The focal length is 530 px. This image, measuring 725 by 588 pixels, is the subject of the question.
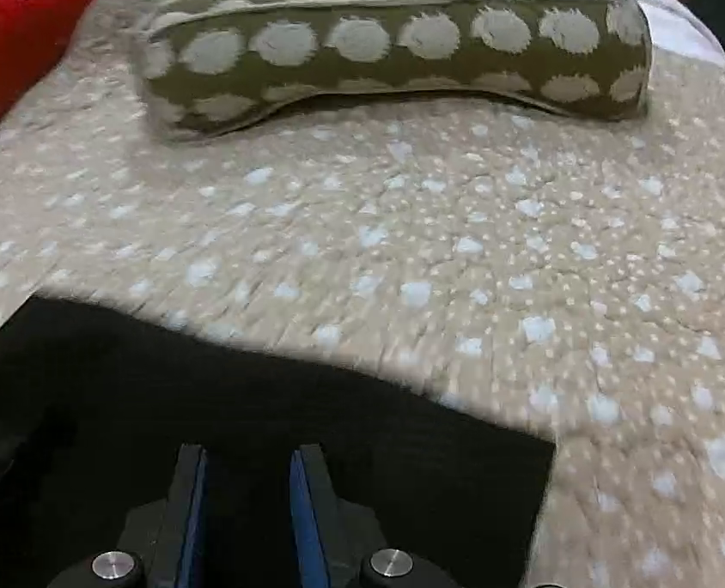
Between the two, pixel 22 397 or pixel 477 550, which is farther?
pixel 22 397

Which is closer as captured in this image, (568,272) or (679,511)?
(679,511)

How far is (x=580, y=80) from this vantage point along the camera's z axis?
1.109 ft

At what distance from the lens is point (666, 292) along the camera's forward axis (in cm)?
23.7

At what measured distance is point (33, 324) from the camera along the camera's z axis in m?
0.182

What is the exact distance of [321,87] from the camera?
1.204 feet

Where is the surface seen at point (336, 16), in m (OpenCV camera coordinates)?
(-0.009, -0.192, 0.334)

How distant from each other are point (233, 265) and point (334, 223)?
2.38 inches

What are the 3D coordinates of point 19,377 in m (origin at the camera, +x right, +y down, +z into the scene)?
(-0.124, 0.030, 0.162)

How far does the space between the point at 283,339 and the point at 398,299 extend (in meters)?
0.056

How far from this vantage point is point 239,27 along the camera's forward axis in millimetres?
330

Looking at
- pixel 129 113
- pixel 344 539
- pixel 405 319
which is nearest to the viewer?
pixel 344 539

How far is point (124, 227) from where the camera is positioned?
1.025 feet

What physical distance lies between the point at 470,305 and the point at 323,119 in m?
0.209

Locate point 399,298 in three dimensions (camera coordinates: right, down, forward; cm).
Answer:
(1.8, 0.2, 24.8)

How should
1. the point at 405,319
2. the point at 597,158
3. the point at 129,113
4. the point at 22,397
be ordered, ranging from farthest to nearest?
the point at 129,113
the point at 597,158
the point at 405,319
the point at 22,397

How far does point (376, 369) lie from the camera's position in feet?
0.720

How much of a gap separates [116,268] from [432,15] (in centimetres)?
26.8

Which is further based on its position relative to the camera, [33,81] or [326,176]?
[33,81]

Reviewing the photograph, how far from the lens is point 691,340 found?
0.707ft

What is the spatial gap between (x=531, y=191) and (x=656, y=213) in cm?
8.1

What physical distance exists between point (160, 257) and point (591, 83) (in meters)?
0.318

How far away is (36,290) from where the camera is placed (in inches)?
10.73
